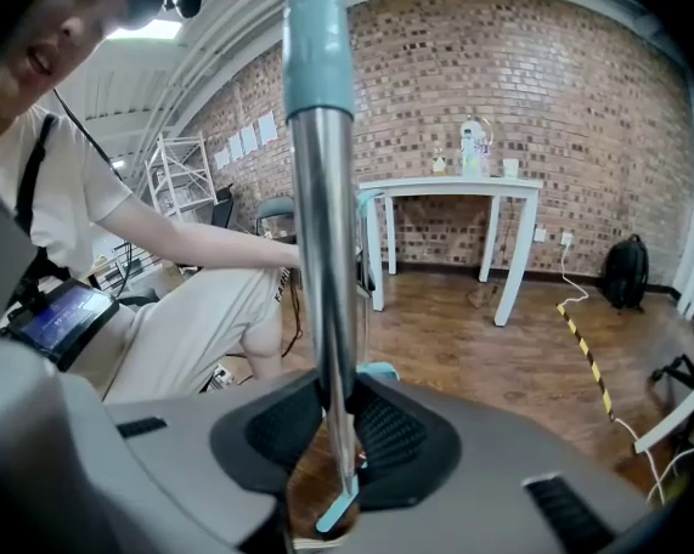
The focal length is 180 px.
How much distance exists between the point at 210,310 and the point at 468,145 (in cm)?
105.1

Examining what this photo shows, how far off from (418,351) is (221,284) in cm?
87.5

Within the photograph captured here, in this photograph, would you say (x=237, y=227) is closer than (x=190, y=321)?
No

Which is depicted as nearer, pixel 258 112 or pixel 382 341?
pixel 382 341

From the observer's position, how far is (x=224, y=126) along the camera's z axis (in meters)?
1.588

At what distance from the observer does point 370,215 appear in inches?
35.06

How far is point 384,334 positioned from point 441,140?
133.5 cm

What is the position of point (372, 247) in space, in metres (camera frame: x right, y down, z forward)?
(0.139, -0.161, 0.980)

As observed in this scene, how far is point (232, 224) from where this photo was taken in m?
2.275

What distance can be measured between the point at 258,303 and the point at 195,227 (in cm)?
22.7

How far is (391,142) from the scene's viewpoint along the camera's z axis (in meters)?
1.151

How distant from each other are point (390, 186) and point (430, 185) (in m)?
0.179

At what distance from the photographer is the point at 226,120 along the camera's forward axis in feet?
5.033

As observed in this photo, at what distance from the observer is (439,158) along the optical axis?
29.47 inches

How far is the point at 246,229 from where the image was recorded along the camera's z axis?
7.273 feet

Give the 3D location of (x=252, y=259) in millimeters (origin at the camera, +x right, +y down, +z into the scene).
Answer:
(-207, -39, 370)

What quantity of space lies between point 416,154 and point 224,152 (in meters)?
2.266

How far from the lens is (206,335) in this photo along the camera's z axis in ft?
0.954

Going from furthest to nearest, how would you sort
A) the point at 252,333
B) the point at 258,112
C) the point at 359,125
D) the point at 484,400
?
the point at 258,112
the point at 359,125
the point at 484,400
the point at 252,333

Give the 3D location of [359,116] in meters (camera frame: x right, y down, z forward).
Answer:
(0.106, -1.228, 1.128)

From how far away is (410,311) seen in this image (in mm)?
1113

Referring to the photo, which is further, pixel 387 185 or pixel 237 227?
pixel 237 227

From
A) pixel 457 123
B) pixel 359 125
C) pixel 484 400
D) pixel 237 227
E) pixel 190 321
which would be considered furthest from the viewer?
pixel 237 227
